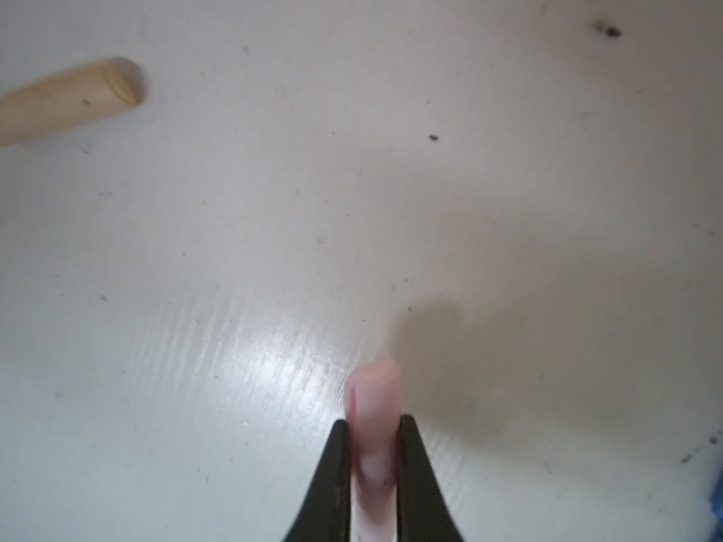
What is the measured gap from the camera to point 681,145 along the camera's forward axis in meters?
0.089

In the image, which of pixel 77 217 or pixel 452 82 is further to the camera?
pixel 77 217

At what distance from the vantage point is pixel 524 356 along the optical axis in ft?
0.341

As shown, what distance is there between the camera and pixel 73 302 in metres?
0.123

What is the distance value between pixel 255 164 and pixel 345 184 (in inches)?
1.28

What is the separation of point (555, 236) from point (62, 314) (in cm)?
18.6

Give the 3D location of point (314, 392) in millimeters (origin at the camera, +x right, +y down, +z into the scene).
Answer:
(-17, 42, 115)

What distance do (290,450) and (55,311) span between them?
0.106 metres

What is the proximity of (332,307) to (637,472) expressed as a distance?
120mm

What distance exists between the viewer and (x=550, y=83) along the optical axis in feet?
0.300

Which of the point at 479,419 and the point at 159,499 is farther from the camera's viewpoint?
the point at 159,499

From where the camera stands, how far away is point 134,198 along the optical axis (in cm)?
11.3

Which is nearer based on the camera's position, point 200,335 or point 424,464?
point 424,464

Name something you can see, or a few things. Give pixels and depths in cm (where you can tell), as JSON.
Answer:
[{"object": "tan cap", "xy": [53, 107], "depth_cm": 10.5}, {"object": "pink pen cap", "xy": [375, 399]}]

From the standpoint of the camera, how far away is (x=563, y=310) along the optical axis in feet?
0.328

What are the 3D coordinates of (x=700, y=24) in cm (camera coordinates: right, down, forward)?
(10.0, -6.9, 8.4)

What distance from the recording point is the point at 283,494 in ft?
0.404

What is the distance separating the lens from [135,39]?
106 millimetres
